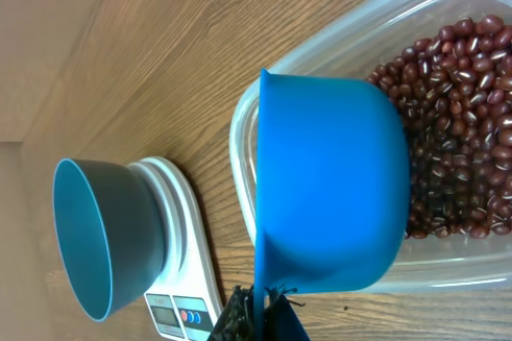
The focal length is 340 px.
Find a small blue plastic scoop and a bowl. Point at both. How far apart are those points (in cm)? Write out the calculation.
Small blue plastic scoop: at (334, 152), depth ≈ 9.7 cm
Bowl: at (456, 262), depth ≈ 12.9 cm
Offset across the image ≈ 6.6 cm
Depth offset = 12.9 - 9.7 = 3.2 cm
Straight-line distance = sqrt(offset across the image^2 + depth offset^2) = sqrt(6.6^2 + 3.2^2) = 7.3 cm
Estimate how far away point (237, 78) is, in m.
0.30
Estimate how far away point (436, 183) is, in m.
0.16
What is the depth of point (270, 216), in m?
0.09
